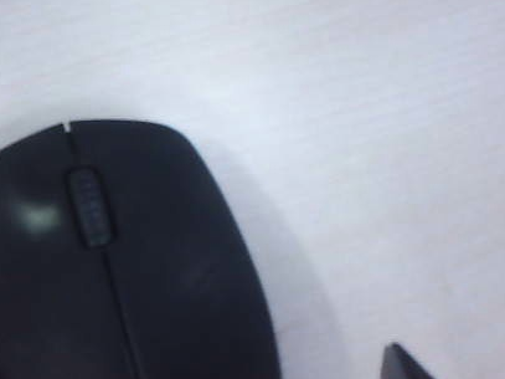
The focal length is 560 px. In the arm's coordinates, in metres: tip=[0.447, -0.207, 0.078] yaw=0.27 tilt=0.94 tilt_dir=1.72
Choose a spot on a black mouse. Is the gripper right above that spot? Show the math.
Black mouse: at (112, 280)
Spot straight below the gripper: (160, 354)
Gap right in the picture: about -0.010 m
Gap up in the picture: about 0.012 m
Picture right, in the arm's axes = (cos(yaw), sin(yaw)) = (cos(0.27), sin(0.27)) = (0.964, 0.267)
Picture up, in the arm's axes = (-sin(yaw), cos(yaw)) = (-0.267, 0.964)
Move = gap right * picture right + gap up * picture up = -0.010 * (0.964, 0.267) + 0.012 * (-0.267, 0.964) = (-0.013, 0.009) m
Goal = tip + move = (0.447, -0.207) + (-0.013, 0.009) = (0.434, -0.198) m
Length of the move = sqrt((-0.013)^2 + 0.009^2) = 0.016 m
Lined up (within 0.02 m)? 0.016 < 0.02, so yes
